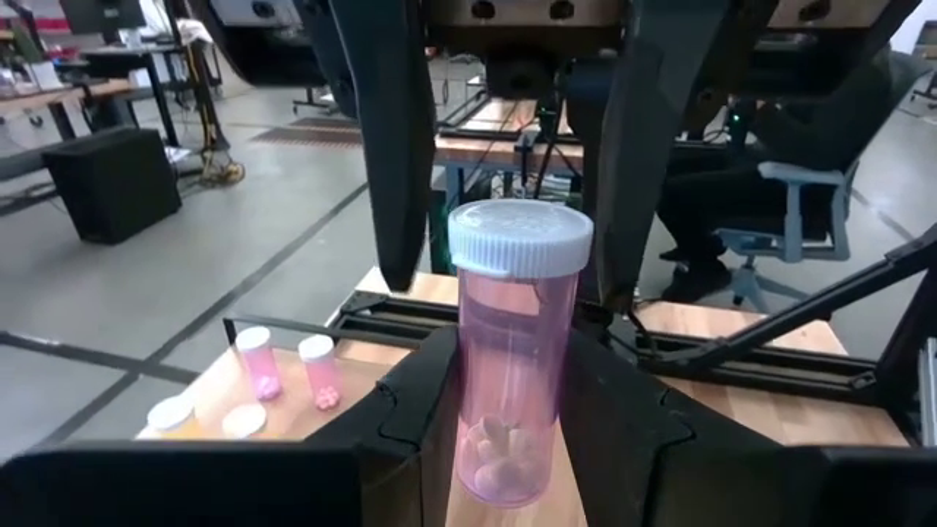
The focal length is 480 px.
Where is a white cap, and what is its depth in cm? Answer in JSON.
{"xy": [519, 239], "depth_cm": 8.3}
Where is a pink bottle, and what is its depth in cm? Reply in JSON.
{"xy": [252, 343], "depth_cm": 38.6}
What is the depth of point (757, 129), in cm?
159.6
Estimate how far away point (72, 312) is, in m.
2.294
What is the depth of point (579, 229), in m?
0.088
